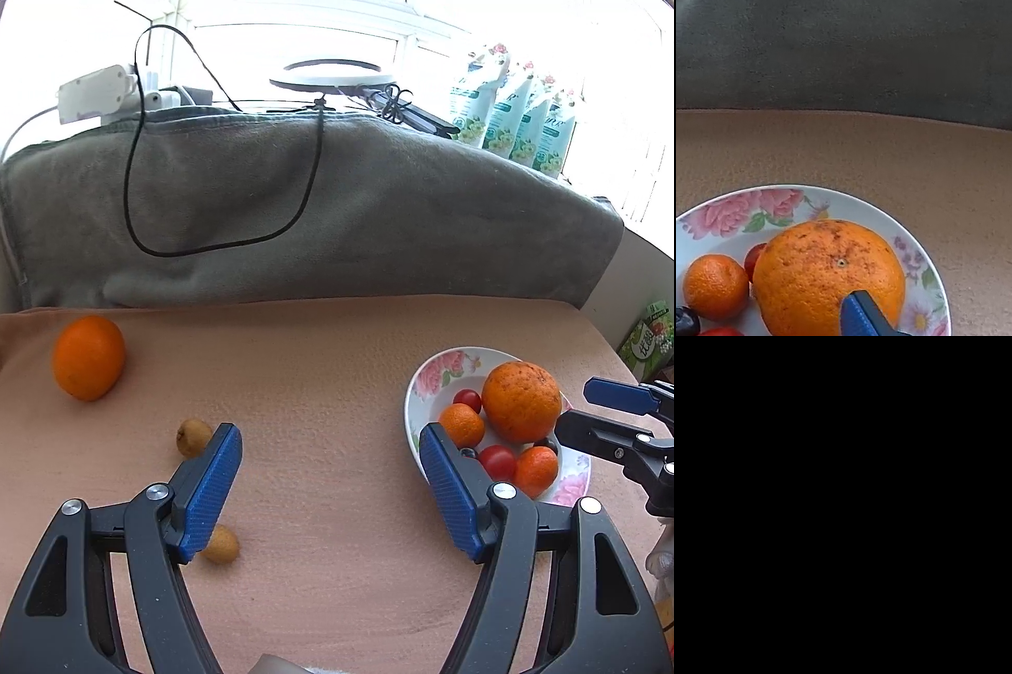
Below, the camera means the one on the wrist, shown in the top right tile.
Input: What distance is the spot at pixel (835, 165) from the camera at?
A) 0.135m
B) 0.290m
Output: B
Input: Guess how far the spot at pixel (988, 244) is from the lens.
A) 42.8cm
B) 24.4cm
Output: B
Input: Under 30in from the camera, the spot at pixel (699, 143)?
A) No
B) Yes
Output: B
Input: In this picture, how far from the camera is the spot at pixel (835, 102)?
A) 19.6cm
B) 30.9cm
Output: B
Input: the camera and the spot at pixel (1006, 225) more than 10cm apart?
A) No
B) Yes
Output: B
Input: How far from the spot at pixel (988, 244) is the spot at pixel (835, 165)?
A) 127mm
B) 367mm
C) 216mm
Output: A
